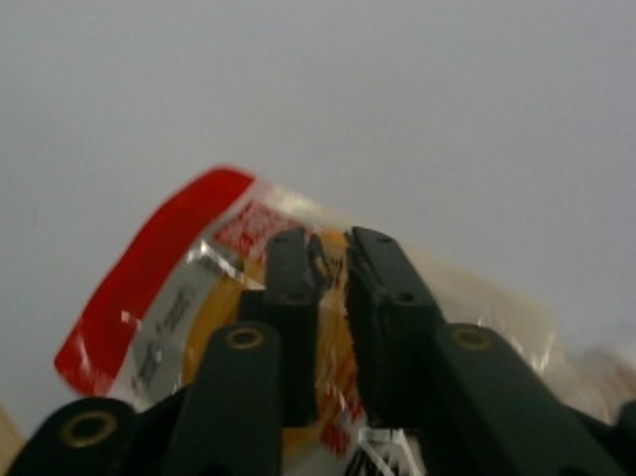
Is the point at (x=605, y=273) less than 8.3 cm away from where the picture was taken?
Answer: nope
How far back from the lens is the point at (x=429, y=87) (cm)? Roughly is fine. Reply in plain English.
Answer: The estimated depth of the point at (x=429, y=87) from the camera is 19 cm.
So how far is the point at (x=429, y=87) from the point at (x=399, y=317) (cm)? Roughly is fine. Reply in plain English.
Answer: Measured point to point, the point at (x=429, y=87) and the point at (x=399, y=317) are 14 cm apart.
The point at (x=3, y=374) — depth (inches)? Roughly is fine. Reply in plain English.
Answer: In camera coordinates, the point at (x=3, y=374) has a depth of 6 in.
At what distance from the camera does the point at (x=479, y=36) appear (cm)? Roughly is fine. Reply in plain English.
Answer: Along the camera's viewing axis, the point at (x=479, y=36) is 21 cm out.
